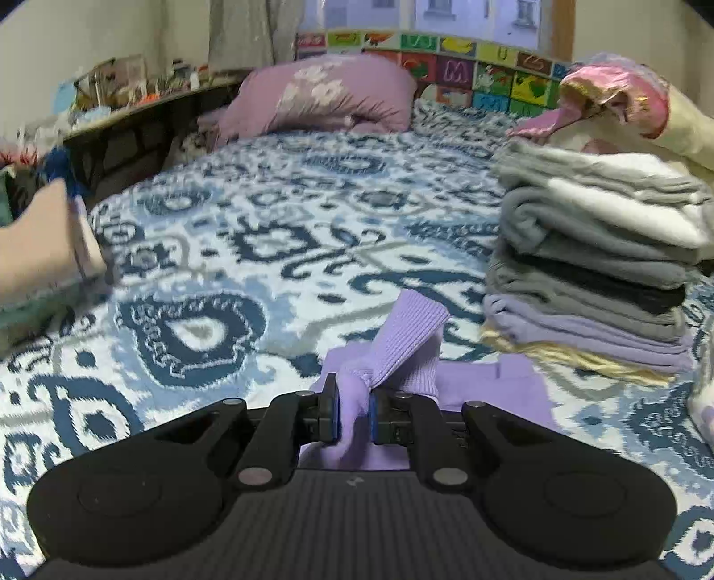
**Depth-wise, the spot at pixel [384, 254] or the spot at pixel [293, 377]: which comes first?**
The spot at pixel [293, 377]

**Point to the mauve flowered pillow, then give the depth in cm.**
[321, 94], 87.4cm

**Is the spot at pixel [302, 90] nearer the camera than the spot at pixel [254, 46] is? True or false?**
True

